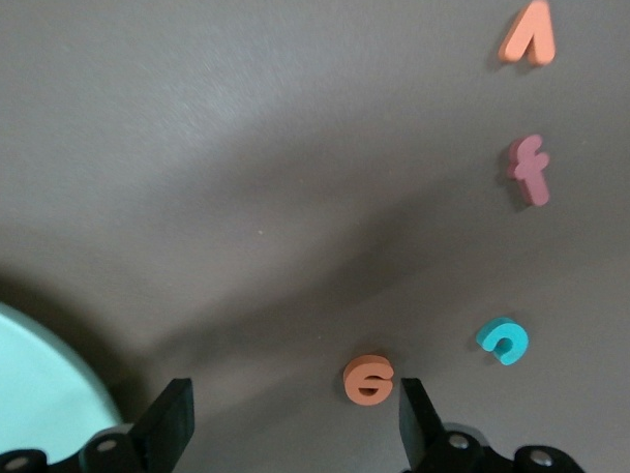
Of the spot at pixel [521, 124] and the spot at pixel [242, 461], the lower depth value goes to the spot at pixel [521, 124].
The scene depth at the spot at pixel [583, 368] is 21.9 cm.
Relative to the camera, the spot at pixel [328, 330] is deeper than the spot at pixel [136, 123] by 3.0 cm.
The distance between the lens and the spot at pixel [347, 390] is 20.5 cm.
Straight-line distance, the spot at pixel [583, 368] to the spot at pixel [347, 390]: 13.5 cm.
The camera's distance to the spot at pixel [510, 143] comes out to 18.5 cm.
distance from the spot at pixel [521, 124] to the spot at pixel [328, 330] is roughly 13.4 cm
